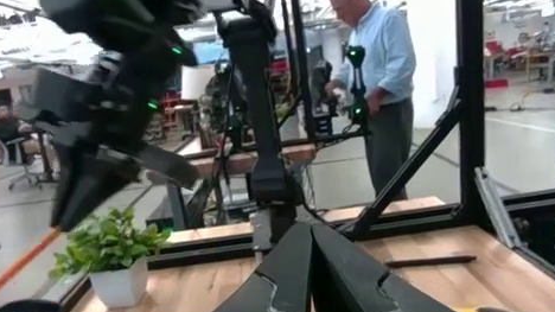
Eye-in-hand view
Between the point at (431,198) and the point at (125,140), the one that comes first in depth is the point at (125,140).
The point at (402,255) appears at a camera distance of 0.652 meters.
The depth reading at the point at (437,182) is 3.026 meters.
